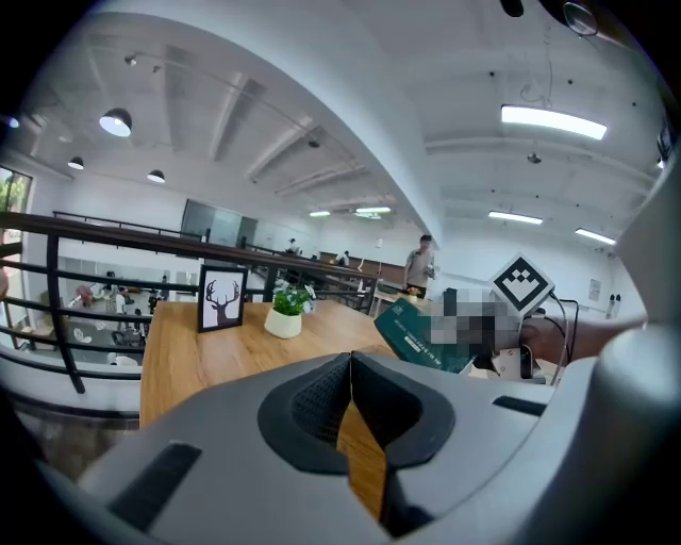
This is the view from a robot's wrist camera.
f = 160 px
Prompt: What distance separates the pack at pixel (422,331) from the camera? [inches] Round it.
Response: ~10 inches

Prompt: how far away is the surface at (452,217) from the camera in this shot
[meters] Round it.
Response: ~4.30 meters

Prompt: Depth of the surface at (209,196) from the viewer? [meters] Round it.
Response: ~3.81 meters

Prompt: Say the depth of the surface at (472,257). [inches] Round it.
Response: ~154 inches

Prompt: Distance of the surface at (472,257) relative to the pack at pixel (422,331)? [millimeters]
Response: ~5132 millimeters

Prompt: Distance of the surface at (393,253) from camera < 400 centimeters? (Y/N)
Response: N

